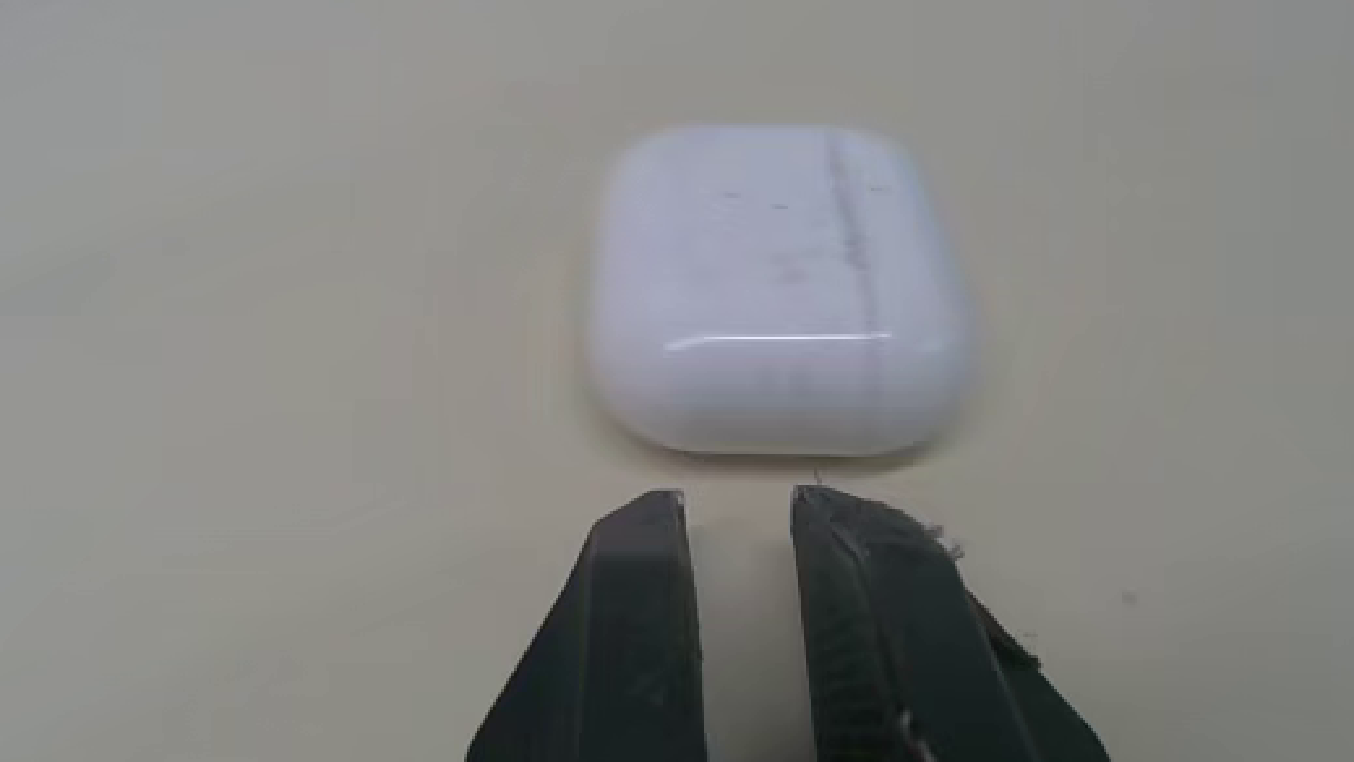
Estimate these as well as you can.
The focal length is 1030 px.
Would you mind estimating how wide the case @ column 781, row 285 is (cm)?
Something like 4.1 centimetres.

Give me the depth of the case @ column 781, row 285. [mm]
The camera is 108 millimetres from the case @ column 781, row 285.

